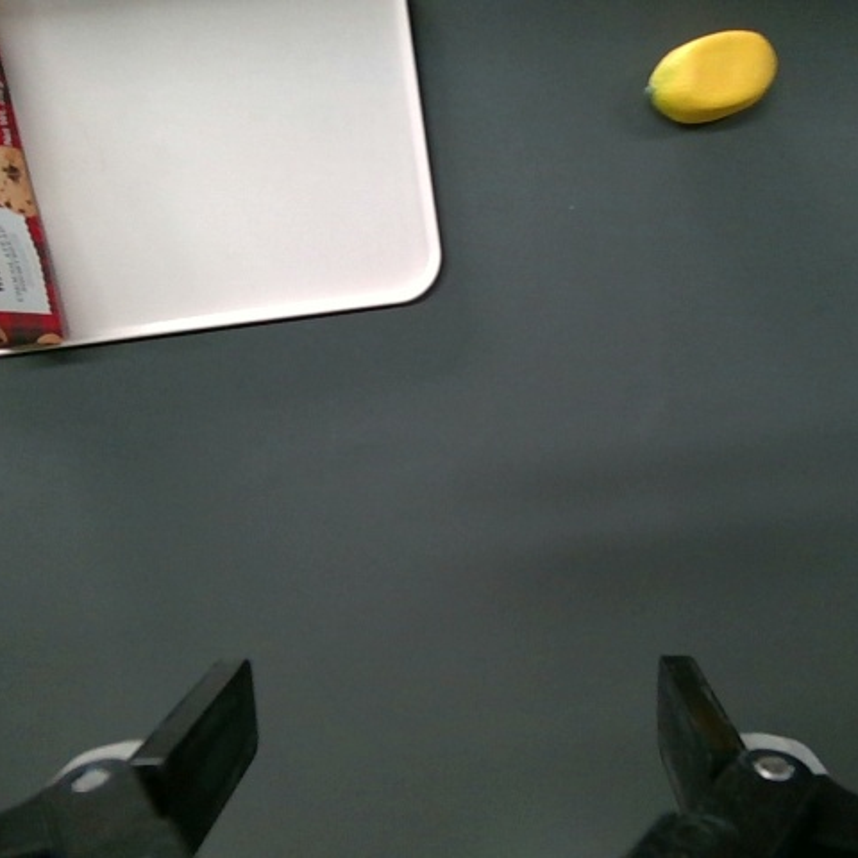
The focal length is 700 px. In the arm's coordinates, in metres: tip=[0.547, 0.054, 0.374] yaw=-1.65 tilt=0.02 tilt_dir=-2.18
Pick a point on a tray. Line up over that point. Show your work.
Tray: pixel (231, 163)
Spot straight below the gripper: (474, 422)
Offset right in the image ≈ -0.165 m
Offset up in the image ≈ 0.187 m
Image right, in the arm's axes = (cos(yaw), sin(yaw)) = (cos(-1.65), sin(-1.65)) = (-0.079, -0.997)
Image up, in the arm's axes = (-sin(yaw), cos(yaw)) = (0.997, -0.079)
Move = offset right × image right + offset up × image up = -0.165 × (-0.079, -0.997) + 0.187 × (0.997, -0.079) = (0.199, 0.150) m
Goal = tip + move = (0.547, 0.054) + (0.199, 0.150) = (0.746, 0.204) m
Distance to move = √(0.199² + 0.150²) = 0.249 m
Lined up before moving (within 0.02 m)? 0.249 ≥ 0.02, so no
